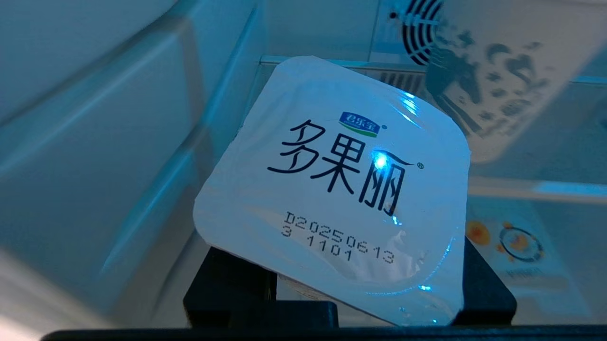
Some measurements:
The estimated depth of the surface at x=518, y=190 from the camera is 0.165 m.
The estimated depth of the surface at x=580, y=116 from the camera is 0.266 m.
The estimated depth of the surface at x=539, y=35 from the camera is 0.121 m.
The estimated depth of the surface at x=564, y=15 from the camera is 0.114 m.
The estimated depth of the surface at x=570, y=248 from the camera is 0.273 m.
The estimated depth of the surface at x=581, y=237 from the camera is 0.267 m.
